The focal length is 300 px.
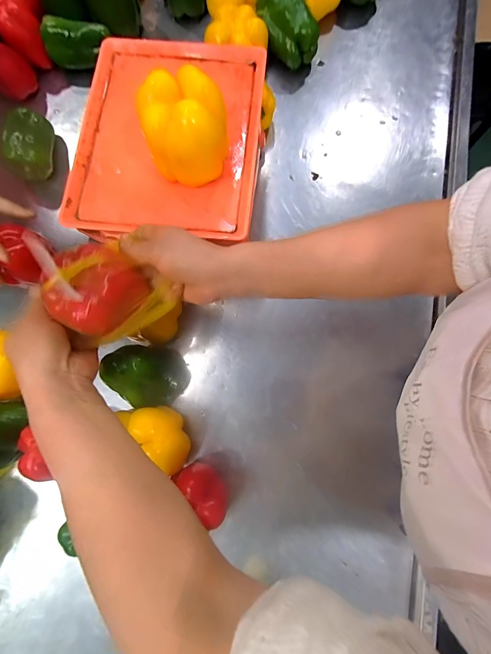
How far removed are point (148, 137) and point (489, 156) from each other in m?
1.981

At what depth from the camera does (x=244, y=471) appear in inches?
16.90

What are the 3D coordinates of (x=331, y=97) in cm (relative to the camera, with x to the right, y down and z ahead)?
(15.6, -41.6, 54.8)

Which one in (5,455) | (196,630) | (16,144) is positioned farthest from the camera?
(16,144)

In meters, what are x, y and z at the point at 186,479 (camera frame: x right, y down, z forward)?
(-0.073, 0.189, 0.375)

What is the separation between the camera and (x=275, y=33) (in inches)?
21.05

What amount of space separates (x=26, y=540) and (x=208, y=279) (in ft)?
1.426

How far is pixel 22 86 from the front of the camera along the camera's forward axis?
54.5cm

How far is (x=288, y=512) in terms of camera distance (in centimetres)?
42.0

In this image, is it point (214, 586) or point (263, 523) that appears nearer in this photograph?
point (214, 586)

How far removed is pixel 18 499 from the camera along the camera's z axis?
43.0 cm

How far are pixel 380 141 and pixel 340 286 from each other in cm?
40.0

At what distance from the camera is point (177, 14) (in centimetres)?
58.7

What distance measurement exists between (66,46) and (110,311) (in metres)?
0.566

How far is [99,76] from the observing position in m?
0.427

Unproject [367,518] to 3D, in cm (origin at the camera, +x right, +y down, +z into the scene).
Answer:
(16.7, 26.2, 41.4)

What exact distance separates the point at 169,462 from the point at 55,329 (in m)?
0.192

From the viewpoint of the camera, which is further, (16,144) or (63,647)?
(16,144)

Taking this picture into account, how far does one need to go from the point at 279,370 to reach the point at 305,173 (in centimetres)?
34.4

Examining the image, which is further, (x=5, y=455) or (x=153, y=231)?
(x=5, y=455)

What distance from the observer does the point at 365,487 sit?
429 millimetres

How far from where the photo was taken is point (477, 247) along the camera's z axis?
23.1cm

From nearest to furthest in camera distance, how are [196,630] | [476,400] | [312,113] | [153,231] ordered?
1. [196,630]
2. [476,400]
3. [153,231]
4. [312,113]
